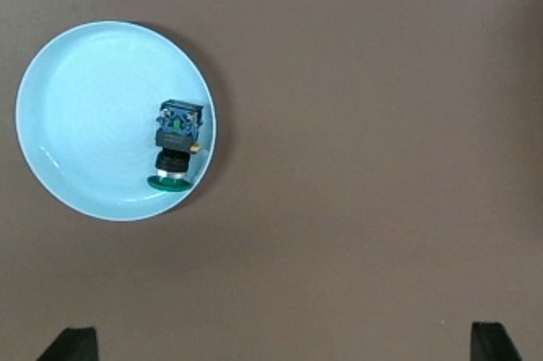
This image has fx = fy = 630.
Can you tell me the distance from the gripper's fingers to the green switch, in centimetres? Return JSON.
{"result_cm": 41.3}

